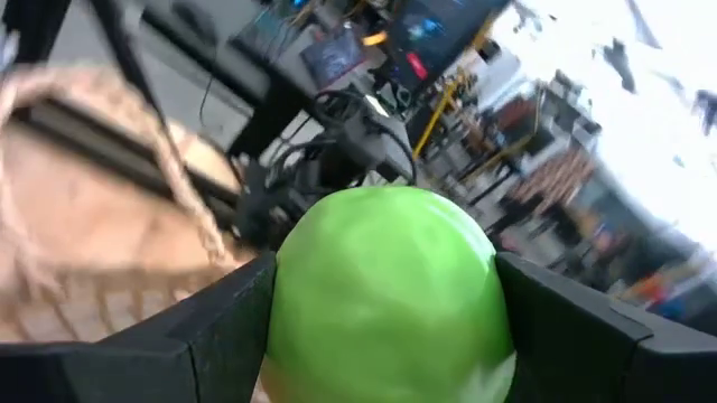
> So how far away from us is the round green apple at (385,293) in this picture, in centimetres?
8.3 centimetres
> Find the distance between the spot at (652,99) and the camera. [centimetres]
368.1 centimetres
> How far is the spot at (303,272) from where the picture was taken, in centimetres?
9.2 centimetres
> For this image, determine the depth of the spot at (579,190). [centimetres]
403.3 centimetres
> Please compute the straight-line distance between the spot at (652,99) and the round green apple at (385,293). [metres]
4.836 metres
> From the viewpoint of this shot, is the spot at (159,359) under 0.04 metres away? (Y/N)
N
